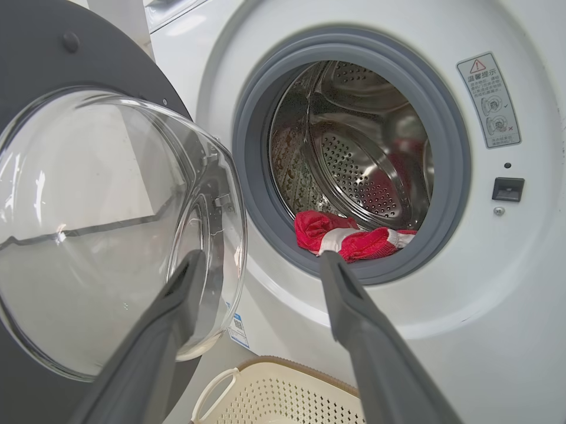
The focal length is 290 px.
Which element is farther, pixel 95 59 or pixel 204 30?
pixel 204 30

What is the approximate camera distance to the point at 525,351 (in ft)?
1.010

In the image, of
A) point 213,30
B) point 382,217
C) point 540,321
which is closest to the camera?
point 540,321

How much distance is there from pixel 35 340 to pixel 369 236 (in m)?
0.431

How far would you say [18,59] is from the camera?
191 millimetres

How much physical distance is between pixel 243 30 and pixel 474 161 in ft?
1.046

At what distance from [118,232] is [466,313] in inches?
14.79

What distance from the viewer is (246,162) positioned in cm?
48.6

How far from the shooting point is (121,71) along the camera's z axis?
0.942 feet

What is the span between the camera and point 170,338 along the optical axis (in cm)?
7.0

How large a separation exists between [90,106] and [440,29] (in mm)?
309

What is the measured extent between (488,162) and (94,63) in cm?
37.7

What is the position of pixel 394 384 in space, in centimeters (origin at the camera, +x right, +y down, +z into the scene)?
(2.3, 3.6, 6.1)

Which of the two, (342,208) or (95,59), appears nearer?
(95,59)

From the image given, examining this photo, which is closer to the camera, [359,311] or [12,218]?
[359,311]

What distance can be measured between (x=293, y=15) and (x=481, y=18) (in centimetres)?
18.9

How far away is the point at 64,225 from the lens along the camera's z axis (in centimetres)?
19.6

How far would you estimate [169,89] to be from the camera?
1.212 feet

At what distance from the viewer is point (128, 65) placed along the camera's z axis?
0.299 metres

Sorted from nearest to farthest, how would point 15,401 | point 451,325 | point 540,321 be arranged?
point 15,401, point 540,321, point 451,325

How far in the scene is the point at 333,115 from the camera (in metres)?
0.761

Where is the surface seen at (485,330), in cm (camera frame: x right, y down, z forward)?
(22.0, 13.0, 32.6)

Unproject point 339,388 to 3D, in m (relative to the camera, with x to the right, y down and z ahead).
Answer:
(0.092, 0.291, 0.466)
